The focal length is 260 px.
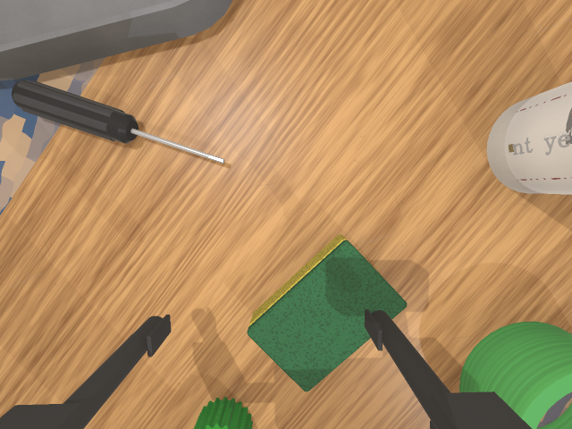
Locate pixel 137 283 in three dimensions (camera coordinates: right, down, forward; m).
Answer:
(-0.109, 0.051, 0.194)

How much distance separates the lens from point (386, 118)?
179mm

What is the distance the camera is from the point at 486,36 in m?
0.173

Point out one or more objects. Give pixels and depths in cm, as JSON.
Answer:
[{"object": "screwdriver", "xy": [85, 114], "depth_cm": 16.3}, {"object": "sponge", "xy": [322, 313], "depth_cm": 16.5}]

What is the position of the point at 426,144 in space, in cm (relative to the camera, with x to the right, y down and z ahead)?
(9.6, -4.8, 18.0)

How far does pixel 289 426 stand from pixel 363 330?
0.355 feet

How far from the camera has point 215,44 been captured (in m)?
0.177

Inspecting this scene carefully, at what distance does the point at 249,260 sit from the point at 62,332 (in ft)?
0.502

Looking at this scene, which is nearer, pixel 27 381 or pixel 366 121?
pixel 366 121

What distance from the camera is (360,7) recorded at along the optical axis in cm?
17.3

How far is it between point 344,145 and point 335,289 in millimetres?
96

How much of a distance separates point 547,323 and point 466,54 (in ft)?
0.644

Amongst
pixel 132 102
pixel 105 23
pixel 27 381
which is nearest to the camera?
pixel 105 23

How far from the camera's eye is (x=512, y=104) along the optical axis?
0.177 meters

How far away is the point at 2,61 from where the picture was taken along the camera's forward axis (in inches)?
6.33

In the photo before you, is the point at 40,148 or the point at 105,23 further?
the point at 40,148

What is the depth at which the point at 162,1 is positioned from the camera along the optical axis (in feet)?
0.563

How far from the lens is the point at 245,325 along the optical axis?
0.196 m
